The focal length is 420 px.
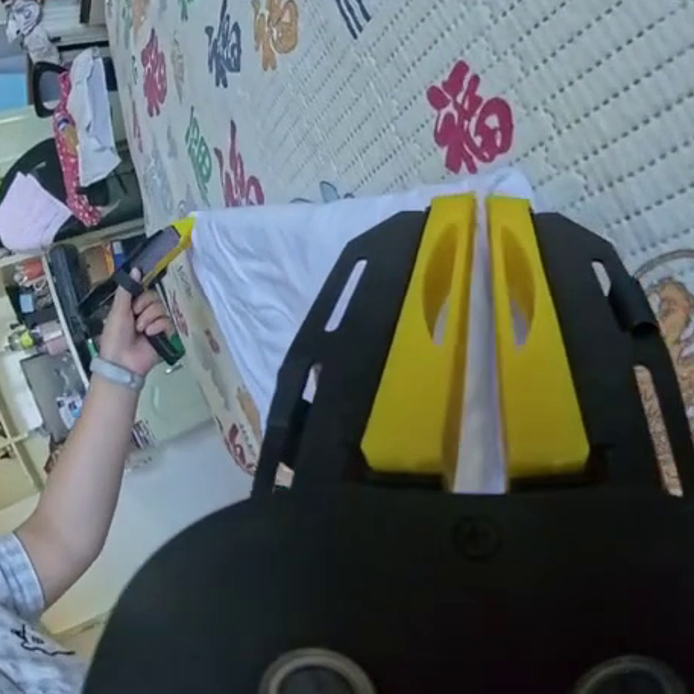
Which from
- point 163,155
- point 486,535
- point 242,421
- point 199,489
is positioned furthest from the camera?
point 199,489

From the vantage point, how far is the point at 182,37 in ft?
1.346

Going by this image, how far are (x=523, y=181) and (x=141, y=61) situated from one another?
2.404 ft

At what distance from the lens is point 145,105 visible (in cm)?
65.4

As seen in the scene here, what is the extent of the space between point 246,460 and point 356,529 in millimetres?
991

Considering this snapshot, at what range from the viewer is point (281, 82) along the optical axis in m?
0.267

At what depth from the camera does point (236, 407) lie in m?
0.861

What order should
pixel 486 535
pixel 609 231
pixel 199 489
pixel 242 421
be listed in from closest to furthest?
pixel 486 535 < pixel 609 231 < pixel 242 421 < pixel 199 489

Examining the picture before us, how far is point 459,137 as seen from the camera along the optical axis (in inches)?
6.60

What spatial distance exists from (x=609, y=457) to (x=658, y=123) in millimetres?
113

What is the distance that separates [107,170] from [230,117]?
1.248 metres

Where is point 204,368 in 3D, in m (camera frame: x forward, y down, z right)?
(0.974, 0.058, -0.319)

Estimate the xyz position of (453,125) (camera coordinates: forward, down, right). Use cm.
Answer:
(16.7, -9.8, 4.4)

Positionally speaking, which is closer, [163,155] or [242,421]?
[163,155]

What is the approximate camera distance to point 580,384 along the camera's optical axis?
6.6 centimetres

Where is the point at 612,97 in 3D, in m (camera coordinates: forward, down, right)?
(0.105, -0.081, 0.087)

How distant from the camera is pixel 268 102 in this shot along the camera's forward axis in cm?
29.3

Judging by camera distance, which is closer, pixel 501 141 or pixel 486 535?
pixel 486 535

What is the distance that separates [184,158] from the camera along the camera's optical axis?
0.539 m

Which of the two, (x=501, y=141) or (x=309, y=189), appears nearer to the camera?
(x=501, y=141)

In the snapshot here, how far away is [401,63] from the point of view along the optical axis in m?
0.174

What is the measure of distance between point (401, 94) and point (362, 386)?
0.168m

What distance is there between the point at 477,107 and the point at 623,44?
0.069 metres
